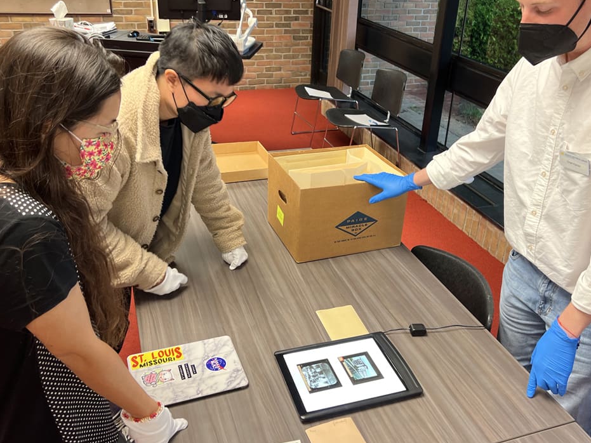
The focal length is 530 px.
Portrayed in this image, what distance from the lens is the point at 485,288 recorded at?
1715 mm

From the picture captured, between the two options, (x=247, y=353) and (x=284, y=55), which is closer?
(x=247, y=353)

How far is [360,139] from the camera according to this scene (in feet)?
16.5

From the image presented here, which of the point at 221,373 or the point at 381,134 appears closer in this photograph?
the point at 221,373

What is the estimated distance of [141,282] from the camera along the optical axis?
1.59m

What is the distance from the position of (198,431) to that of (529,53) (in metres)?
1.25

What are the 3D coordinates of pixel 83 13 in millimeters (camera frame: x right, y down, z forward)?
(-2229, -2192, 5656)

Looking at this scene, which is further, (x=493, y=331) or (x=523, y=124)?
(x=493, y=331)

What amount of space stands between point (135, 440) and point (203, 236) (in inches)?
37.5

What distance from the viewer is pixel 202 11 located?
14.6ft

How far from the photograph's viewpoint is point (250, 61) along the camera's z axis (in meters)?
6.40

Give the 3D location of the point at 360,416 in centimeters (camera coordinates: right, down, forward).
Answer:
(16, 47, 130)

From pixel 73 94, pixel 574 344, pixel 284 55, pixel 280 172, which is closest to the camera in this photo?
pixel 73 94

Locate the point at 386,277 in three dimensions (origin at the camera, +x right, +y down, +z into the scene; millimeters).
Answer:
(313, 190, 1809)

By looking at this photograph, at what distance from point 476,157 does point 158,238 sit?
3.64ft

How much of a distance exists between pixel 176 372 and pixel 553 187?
1113mm

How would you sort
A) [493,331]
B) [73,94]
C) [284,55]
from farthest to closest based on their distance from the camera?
[284,55]
[493,331]
[73,94]

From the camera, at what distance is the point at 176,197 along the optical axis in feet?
5.86

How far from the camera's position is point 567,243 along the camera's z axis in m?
1.38

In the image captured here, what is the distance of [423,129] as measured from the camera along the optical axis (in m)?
4.32

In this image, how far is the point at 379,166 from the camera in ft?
6.78

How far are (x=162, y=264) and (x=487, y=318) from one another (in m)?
1.02

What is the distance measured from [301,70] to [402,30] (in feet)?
6.98
